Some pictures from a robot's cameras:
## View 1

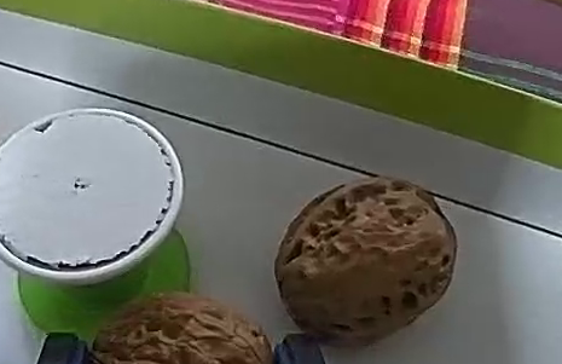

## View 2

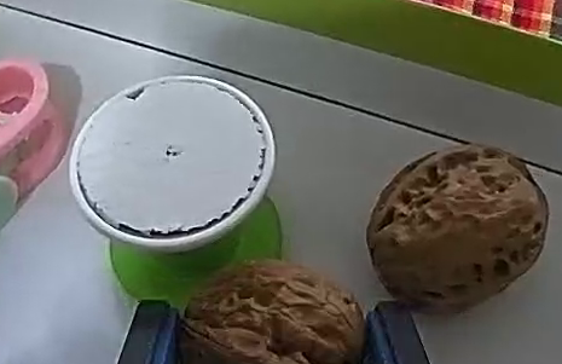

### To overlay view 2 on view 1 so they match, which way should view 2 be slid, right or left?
Left

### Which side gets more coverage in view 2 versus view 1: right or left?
Left

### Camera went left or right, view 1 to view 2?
Left

